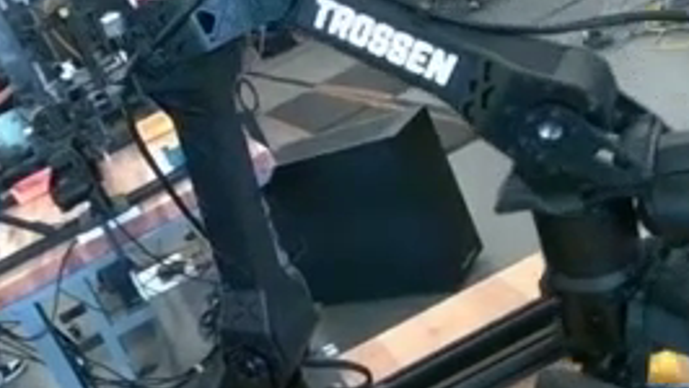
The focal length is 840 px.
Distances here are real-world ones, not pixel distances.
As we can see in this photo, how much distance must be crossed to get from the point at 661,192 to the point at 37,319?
5.366 ft

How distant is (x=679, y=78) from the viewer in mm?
3757

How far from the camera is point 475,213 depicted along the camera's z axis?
3.269 metres

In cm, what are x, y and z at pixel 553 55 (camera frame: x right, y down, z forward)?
(11.9, -8.0, 53.1)

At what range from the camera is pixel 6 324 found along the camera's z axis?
1857 mm

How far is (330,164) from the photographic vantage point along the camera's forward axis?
2.761 metres

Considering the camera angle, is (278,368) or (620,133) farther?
(278,368)

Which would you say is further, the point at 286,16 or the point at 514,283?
the point at 514,283

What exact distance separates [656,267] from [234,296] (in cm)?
29.3

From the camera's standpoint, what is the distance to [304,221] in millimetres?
2886

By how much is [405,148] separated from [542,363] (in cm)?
193.6

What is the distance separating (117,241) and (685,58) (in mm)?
2989

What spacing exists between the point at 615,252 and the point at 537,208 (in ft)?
0.179

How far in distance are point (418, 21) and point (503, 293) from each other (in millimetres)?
416

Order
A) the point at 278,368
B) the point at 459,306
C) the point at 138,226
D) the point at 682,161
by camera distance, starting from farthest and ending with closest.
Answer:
1. the point at 138,226
2. the point at 459,306
3. the point at 278,368
4. the point at 682,161

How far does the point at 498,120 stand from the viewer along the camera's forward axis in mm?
526

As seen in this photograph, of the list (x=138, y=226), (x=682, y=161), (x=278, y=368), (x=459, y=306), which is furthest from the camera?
(x=138, y=226)

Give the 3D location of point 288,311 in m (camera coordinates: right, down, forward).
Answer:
(-0.046, 0.094, 0.668)

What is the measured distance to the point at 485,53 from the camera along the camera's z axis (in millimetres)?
522

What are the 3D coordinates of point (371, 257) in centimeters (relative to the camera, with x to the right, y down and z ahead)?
(8.0, 21.3, 284.3)

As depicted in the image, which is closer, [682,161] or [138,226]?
[682,161]

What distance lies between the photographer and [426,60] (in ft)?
1.743

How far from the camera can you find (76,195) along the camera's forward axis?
192.8 centimetres
